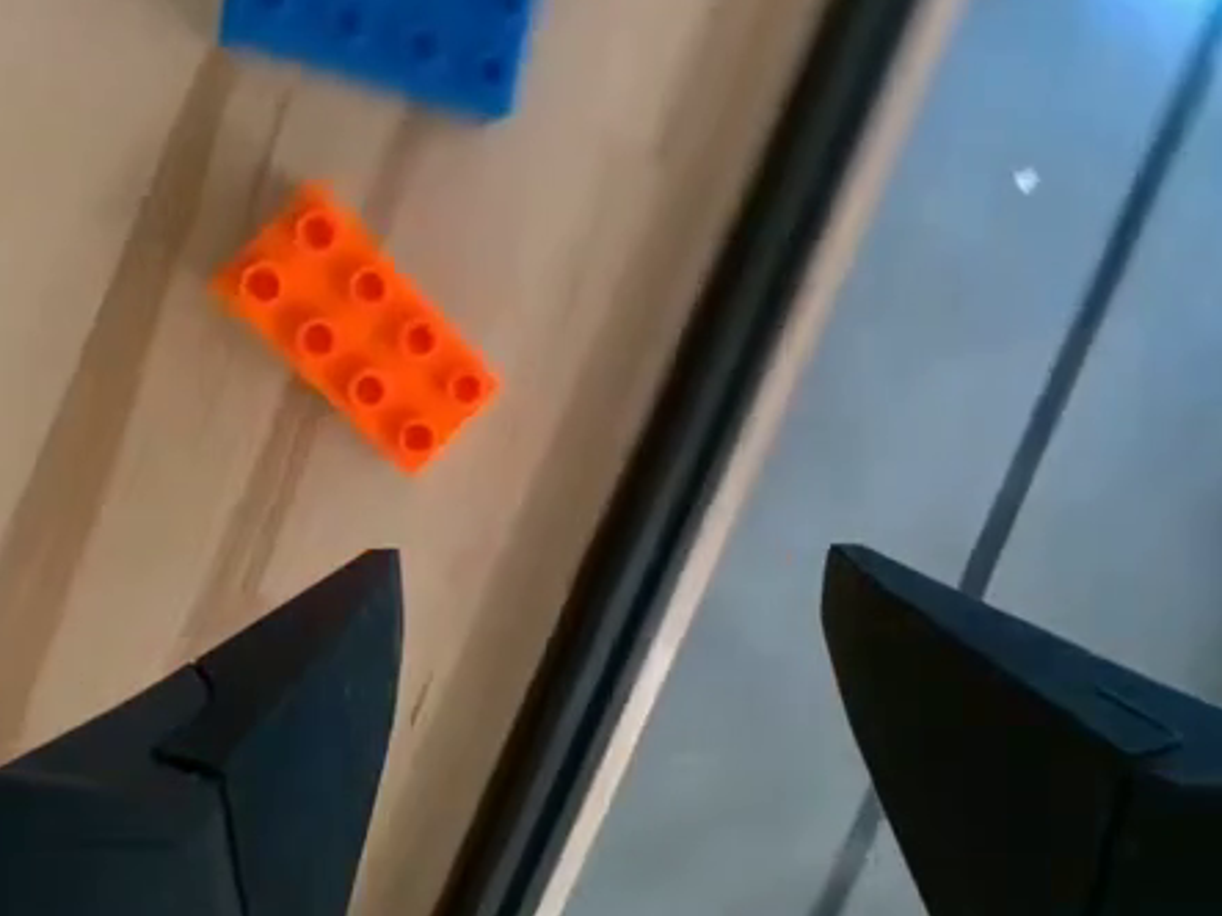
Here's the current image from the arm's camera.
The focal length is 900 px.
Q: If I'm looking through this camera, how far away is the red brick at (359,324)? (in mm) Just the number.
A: 203
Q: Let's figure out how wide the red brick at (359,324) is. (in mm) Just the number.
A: 33
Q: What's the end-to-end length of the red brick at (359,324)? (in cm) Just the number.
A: 6.3
